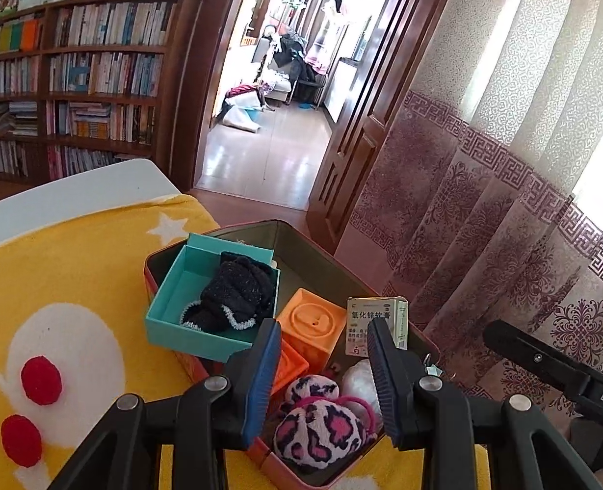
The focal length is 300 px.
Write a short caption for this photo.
A black robot gripper reaches toward a bin of mixed small items on a yellow cloth.

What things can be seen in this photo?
There are bookshelves, a wooden door, curtains, a yellow cloth, a bin with a teal box, an orange object, a small carton and a leopard-print item, and a black gripper.

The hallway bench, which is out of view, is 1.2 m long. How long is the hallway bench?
1.2 m

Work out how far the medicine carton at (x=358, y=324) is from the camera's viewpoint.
0.250 m

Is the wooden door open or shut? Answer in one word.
Open

